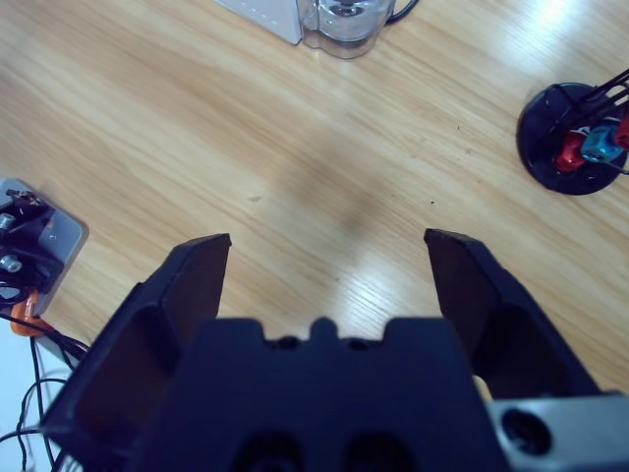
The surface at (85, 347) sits 299 mm from the camera.
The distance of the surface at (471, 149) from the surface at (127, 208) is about 356 mm.
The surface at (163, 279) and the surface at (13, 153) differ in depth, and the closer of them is the surface at (163, 279).
